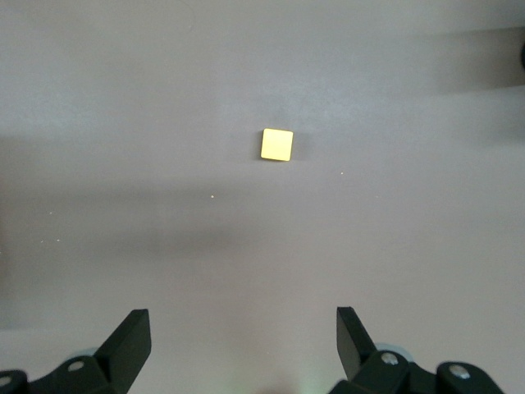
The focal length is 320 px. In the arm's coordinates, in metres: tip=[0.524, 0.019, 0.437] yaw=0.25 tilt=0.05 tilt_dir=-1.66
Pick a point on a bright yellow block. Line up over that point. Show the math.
Bright yellow block: at (276, 139)
Spot straight below the gripper: (260, 191)
Gap right in the picture ≈ 0.028 m
Gap up in the picture ≈ 0.094 m
Picture right, in the arm's axes = (cos(yaw), sin(yaw)) = (cos(0.25), sin(0.25)) = (0.969, 0.247)
Picture up, in the arm's axes = (-sin(yaw), cos(yaw)) = (-0.247, 0.969)
Move = gap right · picture right + gap up · picture up = 0.028 · (0.969, 0.247) + 0.094 · (-0.247, 0.969) = (0.004, 0.098) m
New position = tip + move = (0.524, 0.019) + (0.004, 0.098) = (0.528, 0.117) m
Length of the move = √(0.004² + 0.098²) = 0.098 m
Lined up already (within 0.02 m)? 0.098 ≥ 0.02, so no
